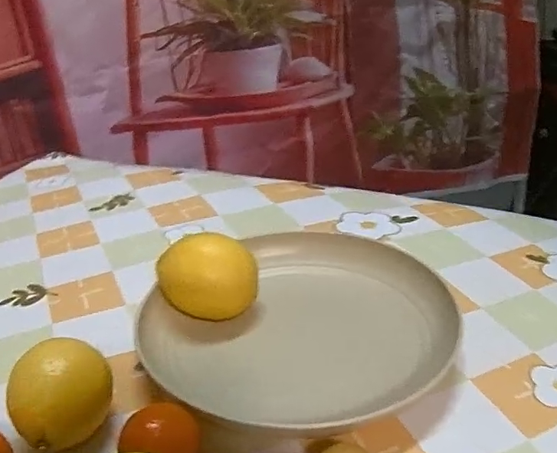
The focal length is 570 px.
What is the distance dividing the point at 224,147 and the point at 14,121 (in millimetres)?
378

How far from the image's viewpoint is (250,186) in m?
0.58

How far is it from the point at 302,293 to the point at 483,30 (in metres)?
1.00

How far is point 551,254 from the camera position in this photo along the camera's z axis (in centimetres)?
44.3

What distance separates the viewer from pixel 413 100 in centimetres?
115.9

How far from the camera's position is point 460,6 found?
43.69 inches

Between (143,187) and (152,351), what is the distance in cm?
30.9

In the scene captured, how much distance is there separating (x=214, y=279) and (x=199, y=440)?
10.9cm

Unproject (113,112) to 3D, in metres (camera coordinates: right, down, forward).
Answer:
(-0.274, -0.203, 0.948)

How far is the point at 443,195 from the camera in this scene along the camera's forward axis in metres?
1.28

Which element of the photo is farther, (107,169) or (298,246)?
(107,169)

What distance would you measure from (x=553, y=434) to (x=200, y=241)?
0.24 m

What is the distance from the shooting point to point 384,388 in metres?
0.30

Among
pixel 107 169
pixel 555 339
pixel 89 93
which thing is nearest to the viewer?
pixel 555 339

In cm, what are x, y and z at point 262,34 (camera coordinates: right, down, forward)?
(-1.6, -34.5, 99.3)

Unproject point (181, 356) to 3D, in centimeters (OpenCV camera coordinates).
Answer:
(-5.8, 7.8, 33.6)

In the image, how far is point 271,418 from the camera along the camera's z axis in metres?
0.29

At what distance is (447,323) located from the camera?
33.1 cm

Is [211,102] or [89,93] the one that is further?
[211,102]

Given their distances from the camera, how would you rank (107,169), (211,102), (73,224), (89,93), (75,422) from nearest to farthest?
1. (75,422)
2. (73,224)
3. (107,169)
4. (89,93)
5. (211,102)

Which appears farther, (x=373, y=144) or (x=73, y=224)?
(x=373, y=144)

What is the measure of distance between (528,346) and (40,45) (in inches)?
32.65

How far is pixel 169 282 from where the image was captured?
1.161 ft
